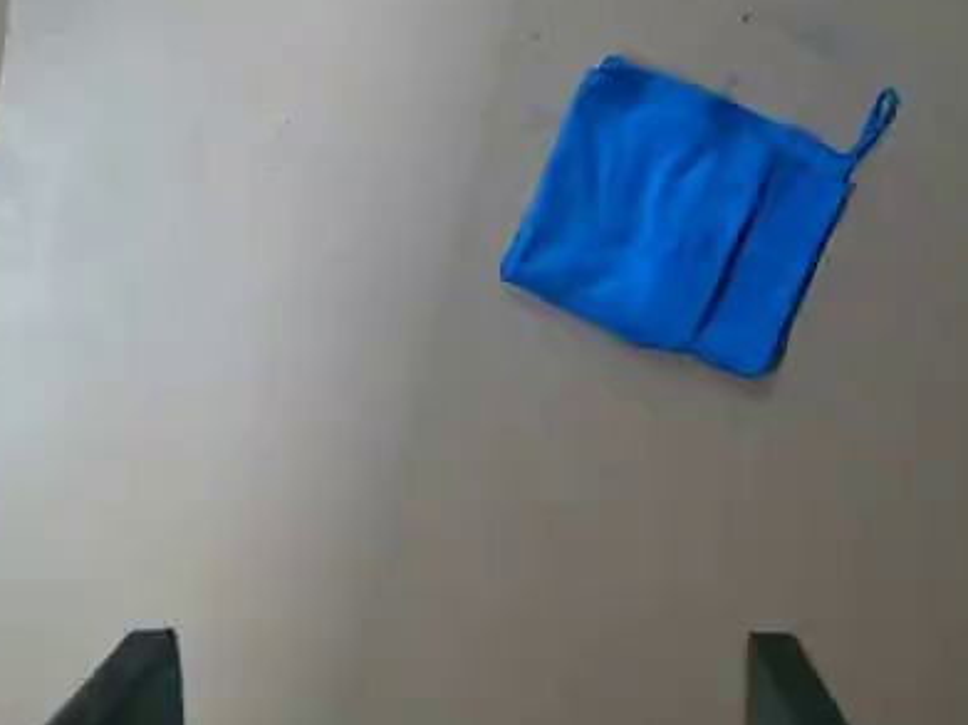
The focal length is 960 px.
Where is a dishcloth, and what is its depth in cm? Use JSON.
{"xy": [682, 216], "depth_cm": 56.3}
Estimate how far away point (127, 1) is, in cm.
56.4
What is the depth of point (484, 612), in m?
0.615
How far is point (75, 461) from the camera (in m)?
0.609
